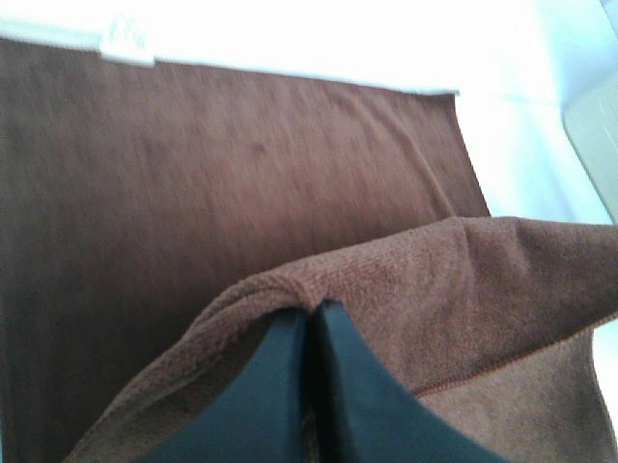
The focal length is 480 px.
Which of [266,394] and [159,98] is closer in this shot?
[266,394]

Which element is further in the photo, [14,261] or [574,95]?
[574,95]

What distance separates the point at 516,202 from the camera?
1.360 feet

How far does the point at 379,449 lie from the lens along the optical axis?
0.202 feet

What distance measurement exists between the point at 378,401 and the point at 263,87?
26.9cm

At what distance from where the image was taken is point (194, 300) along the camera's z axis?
240 mm

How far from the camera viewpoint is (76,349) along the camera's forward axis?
20.6 centimetres

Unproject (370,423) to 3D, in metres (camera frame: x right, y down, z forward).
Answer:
(0.009, 0.030, 0.068)

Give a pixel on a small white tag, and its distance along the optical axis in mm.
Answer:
[126,40], 275 mm

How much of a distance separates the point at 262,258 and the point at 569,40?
543 mm

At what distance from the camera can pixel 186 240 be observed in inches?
9.81

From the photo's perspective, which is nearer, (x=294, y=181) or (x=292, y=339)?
(x=292, y=339)

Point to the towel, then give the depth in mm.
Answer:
(242, 174), 283 mm

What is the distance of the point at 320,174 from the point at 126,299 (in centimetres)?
14.4

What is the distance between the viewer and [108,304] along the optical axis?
21.9 centimetres

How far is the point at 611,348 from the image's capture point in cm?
40.2

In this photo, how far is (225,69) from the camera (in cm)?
30.5

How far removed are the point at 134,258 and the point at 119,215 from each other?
0.023 m

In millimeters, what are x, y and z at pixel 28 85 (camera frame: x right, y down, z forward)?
(-137, -62, 237)
